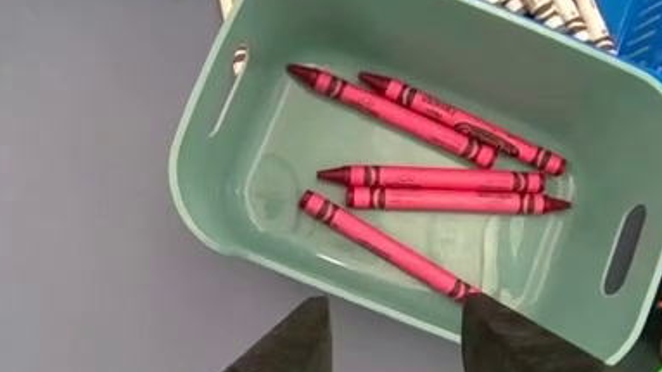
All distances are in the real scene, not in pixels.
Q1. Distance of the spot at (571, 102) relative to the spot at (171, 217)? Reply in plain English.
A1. The distance separating the spot at (171, 217) and the spot at (571, 102) is roughly 160 mm.

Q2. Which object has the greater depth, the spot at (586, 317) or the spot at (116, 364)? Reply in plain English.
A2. Seen from the camera, of the spot at (586, 317) and the spot at (116, 364) the further one is the spot at (116, 364).

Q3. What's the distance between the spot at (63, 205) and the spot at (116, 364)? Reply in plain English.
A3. distance from the spot at (63, 205) to the spot at (116, 364) is roughly 67 mm

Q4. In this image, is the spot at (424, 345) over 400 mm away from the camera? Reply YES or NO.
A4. NO.

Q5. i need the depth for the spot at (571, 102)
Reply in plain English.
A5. Looking through the camera, the spot at (571, 102) is about 209 mm away.

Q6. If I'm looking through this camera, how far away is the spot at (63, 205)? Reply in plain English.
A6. The photo places the spot at (63, 205) at a depth of 229 mm.

